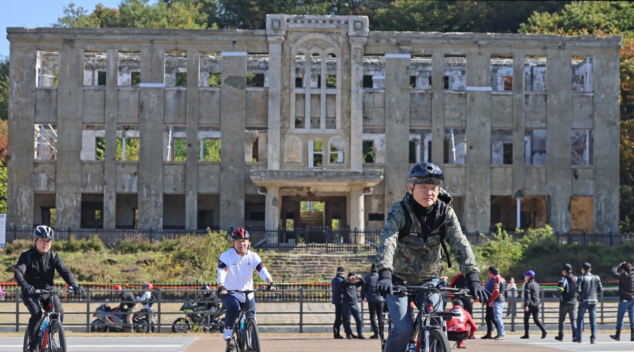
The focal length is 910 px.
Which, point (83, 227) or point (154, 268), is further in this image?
point (83, 227)

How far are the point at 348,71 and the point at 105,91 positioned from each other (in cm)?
1311

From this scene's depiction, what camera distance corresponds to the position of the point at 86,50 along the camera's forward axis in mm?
49500

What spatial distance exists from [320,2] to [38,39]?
31524 millimetres

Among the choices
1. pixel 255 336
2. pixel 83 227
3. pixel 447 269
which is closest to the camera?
pixel 255 336

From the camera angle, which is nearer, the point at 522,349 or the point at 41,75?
the point at 522,349

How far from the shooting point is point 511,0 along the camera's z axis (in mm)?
76062

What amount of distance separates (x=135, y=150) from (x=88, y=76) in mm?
13504

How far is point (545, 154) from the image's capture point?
56.4 meters

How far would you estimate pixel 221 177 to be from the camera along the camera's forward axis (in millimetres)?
49219

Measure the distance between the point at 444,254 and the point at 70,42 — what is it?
43419 millimetres

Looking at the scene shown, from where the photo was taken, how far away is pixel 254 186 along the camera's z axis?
49.2 meters

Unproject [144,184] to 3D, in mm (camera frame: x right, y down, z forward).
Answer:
(-9301, 456, 49000)

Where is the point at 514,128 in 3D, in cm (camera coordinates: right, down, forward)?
(1086, -261, 4988)

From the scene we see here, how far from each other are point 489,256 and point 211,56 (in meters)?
22.8

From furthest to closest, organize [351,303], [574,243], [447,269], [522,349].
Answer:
[574,243]
[447,269]
[351,303]
[522,349]

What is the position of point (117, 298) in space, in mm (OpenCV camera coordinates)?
(-6636, 4060, 30234)

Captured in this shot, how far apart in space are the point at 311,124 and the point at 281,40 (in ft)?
15.8

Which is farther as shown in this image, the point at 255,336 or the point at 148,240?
the point at 148,240

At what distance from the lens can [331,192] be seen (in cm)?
4962

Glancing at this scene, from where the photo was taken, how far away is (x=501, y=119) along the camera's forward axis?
1971 inches

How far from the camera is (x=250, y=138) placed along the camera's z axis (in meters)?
54.8

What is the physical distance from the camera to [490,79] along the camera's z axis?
164 ft
